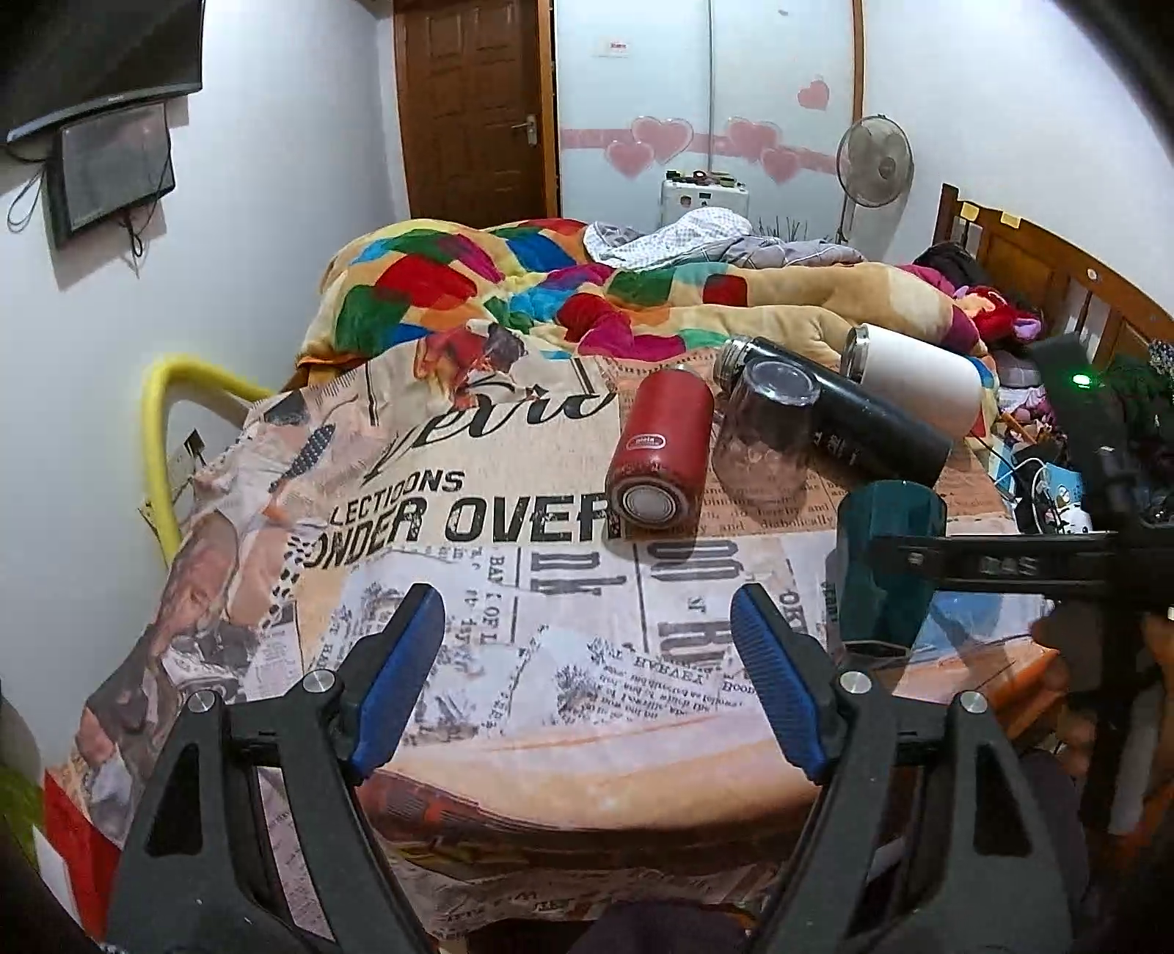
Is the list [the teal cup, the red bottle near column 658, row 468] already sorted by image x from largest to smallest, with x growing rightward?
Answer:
yes
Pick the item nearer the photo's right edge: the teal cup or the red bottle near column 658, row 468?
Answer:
the teal cup
